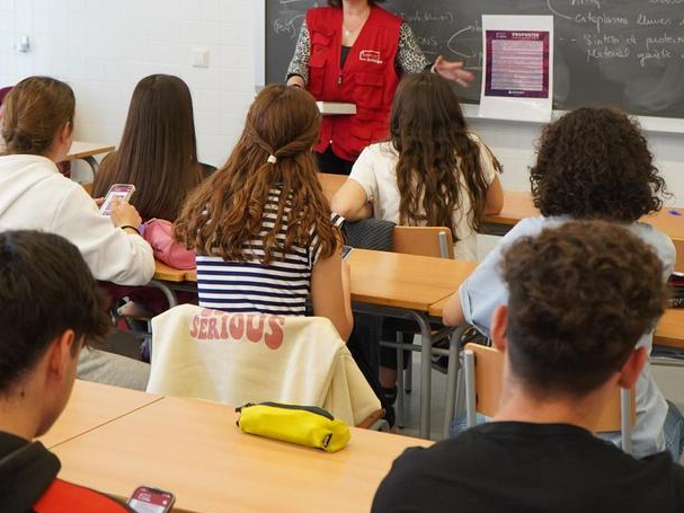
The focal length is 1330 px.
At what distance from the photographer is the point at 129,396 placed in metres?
2.88

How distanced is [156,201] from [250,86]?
8.95ft

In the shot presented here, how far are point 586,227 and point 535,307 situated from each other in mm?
151

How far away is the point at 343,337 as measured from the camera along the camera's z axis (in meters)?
3.59

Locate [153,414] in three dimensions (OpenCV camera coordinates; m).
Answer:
(-0.39, 0.33, 2.76)

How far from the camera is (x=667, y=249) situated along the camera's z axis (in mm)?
3018

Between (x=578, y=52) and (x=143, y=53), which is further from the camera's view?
(x=143, y=53)

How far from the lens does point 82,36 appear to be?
720cm

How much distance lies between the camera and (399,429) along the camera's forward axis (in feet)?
15.9

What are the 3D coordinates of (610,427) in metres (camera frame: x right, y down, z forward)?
(0.58, 0.37, 2.88)

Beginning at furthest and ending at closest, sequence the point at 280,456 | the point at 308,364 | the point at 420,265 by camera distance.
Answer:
the point at 420,265 > the point at 308,364 > the point at 280,456

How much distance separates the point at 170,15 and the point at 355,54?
1343 millimetres

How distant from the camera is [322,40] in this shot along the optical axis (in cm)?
614

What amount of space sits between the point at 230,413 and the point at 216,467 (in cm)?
30

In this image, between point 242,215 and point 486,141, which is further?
point 486,141

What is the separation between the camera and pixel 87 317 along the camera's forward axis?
1.66 m

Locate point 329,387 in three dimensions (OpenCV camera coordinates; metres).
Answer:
(-0.03, 0.30, 3.11)

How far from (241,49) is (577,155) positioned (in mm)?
4070

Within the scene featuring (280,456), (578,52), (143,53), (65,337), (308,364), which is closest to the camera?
(65,337)

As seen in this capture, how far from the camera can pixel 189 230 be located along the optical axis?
3458 mm

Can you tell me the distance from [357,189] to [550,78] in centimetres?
186

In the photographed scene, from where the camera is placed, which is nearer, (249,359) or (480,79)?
(249,359)

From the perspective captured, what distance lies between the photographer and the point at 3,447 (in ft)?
4.92
